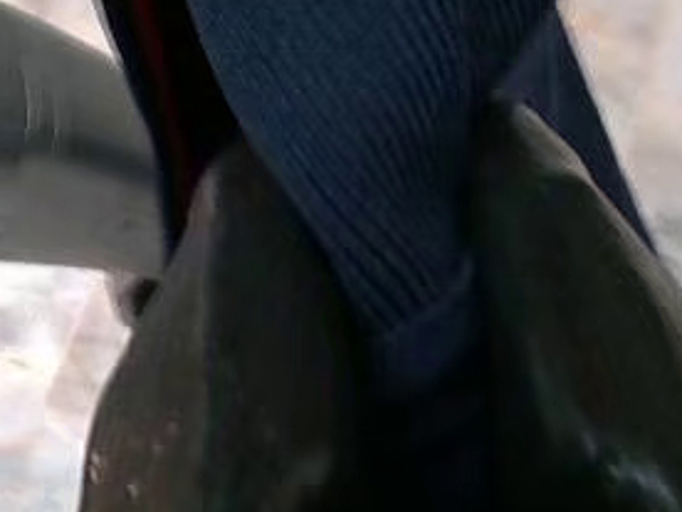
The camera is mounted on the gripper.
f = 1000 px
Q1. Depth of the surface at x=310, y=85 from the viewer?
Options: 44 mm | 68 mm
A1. 68 mm

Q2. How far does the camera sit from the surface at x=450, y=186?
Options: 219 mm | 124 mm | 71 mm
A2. 71 mm

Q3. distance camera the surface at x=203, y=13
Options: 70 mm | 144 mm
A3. 70 mm

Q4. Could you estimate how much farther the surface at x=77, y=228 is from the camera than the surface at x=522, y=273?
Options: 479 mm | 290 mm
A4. 290 mm

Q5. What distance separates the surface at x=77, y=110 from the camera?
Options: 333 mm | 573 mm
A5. 333 mm

